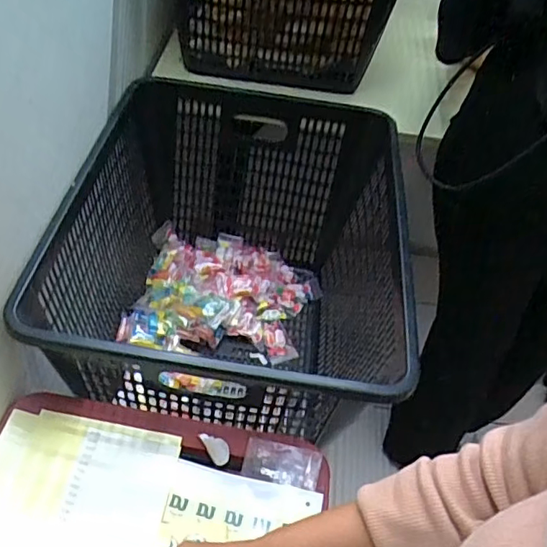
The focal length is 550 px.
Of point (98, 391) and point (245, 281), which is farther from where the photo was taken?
point (245, 281)

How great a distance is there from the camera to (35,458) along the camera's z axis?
0.56 metres

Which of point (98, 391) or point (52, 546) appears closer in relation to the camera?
point (52, 546)

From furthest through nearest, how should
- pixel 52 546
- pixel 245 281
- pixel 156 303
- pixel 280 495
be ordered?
pixel 245 281
pixel 156 303
pixel 280 495
pixel 52 546

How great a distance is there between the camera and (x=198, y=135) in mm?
1015

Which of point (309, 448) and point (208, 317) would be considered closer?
point (309, 448)

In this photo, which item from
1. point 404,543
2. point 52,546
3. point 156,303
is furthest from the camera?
point 156,303

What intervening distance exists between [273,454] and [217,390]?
94 mm

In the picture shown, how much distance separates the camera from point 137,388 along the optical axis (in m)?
0.61

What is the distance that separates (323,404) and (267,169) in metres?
0.56

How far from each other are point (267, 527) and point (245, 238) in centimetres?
67.3

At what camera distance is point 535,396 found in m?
1.55

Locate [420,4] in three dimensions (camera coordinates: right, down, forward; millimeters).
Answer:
(292, -537, 1218)

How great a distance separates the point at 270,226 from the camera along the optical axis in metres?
1.12

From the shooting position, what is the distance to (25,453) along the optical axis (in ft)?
1.84

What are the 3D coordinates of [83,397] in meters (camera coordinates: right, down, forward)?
(-0.229, 0.149, 0.637)

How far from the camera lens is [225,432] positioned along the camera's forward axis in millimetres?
606

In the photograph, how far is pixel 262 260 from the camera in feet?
3.50

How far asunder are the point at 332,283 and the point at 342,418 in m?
0.39

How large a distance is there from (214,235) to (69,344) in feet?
2.07

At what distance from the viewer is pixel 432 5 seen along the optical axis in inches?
49.94

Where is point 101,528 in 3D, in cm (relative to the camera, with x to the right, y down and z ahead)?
(-17.6, 26.0, 52.8)

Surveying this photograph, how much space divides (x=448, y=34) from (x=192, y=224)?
1.759ft
